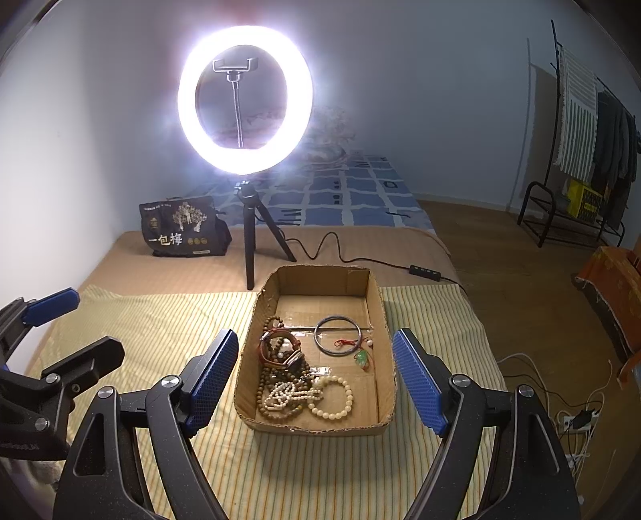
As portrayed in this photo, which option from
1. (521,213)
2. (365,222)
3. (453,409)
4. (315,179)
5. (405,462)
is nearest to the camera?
(453,409)

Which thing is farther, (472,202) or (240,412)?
(472,202)

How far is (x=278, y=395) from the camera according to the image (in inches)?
10.77

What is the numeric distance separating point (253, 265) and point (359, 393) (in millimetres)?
302

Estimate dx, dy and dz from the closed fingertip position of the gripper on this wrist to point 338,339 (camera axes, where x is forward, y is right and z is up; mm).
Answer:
(227, 34, -73)

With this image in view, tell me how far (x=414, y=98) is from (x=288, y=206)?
1.21 meters

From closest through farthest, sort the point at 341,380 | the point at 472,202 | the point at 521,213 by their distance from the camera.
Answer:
1. the point at 341,380
2. the point at 521,213
3. the point at 472,202

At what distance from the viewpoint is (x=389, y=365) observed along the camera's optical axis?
0.869 feet

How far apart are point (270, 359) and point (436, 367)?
274 mm

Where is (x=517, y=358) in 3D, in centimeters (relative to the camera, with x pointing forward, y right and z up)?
(58.9, 69.6, -31.9)

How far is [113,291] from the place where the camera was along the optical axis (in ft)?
1.48

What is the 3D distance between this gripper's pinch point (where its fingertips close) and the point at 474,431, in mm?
94

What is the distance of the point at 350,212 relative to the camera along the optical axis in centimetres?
74.6

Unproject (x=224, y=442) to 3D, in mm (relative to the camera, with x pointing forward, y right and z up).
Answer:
(231, -111, -217)

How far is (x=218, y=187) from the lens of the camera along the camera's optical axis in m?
1.01

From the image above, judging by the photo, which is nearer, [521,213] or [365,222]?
[365,222]

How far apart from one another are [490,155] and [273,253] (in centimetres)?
176.0

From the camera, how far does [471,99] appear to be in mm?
1121

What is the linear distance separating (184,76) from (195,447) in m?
0.56

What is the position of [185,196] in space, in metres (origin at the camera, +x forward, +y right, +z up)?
(1.005, -0.604, 0.326)

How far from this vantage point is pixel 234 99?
30.4 cm

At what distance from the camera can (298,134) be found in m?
0.31

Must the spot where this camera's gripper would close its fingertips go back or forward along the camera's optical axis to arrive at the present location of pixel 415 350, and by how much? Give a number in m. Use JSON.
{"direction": "back", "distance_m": 0.038}

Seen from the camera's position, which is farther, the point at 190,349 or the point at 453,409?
the point at 190,349

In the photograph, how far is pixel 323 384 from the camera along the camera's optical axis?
293mm

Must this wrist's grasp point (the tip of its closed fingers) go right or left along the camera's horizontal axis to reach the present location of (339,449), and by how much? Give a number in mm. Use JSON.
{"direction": "right", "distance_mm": 26}

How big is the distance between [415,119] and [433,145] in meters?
0.23
